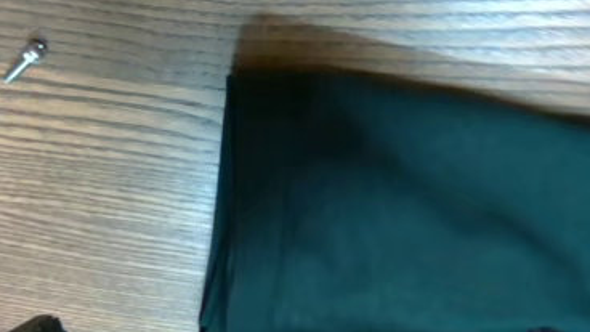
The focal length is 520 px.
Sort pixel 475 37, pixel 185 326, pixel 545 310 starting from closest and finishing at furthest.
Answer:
1. pixel 475 37
2. pixel 545 310
3. pixel 185 326

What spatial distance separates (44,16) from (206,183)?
8.9 centimetres

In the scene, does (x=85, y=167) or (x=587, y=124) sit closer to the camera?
(x=587, y=124)

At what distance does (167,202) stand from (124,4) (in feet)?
0.288

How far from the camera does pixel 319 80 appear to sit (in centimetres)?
19.1

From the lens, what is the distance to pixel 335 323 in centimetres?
23.4

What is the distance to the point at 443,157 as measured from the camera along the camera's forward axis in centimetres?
20.4

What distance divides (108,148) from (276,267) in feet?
0.281

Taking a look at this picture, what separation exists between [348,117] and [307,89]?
0.019m

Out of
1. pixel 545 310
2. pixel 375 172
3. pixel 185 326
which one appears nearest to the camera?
pixel 375 172

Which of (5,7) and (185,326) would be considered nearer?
(5,7)

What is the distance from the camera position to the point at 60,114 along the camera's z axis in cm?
20.9

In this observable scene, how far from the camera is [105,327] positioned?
28.2 cm

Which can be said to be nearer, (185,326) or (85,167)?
(85,167)

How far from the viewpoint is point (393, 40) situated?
0.603 ft

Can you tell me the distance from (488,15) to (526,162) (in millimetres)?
63

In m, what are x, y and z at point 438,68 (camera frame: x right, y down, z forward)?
(0.052, -0.035, 0.188)

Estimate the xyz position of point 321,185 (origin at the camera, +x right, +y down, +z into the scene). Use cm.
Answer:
(1.0, 0.7, 20.4)

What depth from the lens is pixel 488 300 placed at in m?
0.227

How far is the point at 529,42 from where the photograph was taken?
18.0cm

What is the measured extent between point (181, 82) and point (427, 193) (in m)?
0.105

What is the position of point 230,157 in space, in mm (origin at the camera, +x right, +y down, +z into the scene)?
(-25, -3, 201)

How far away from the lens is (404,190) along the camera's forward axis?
20.7cm
